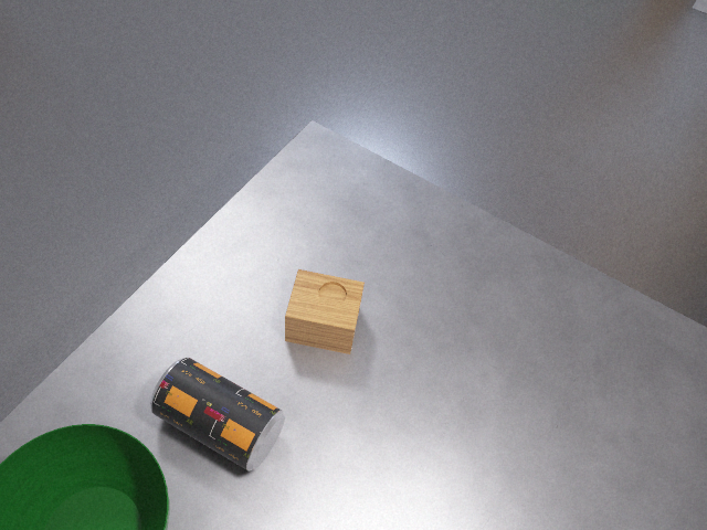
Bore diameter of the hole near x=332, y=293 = 0.031 metres
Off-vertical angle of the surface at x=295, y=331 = 0 deg
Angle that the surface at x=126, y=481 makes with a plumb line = 40 deg
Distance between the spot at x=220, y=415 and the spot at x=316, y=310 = 0.152 metres
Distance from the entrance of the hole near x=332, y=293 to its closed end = 0.006 metres
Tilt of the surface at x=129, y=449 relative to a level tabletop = 72 deg
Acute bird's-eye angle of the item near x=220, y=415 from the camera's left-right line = 29 deg
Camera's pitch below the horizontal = 56 deg
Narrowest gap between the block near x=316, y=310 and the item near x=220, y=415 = 0.085 metres
